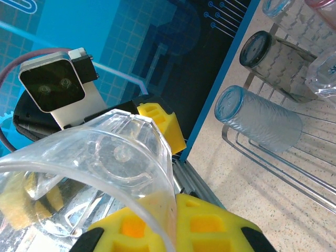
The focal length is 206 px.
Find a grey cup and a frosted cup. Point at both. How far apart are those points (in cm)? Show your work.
Grey cup: at (268, 58), depth ≈ 31.8 cm
Frosted cup: at (257, 118), depth ≈ 32.9 cm
Difference in the image plane ≈ 9.4 cm
Depth difference = 32.9 − 31.8 = 1.1 cm
Straight-line distance = √(difference in the image plane² + depth difference²) = √(9.4² + 1.1²) = 9.5 cm
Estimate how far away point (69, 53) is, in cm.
18.7
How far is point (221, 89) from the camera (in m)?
0.704
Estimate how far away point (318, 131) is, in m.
0.357
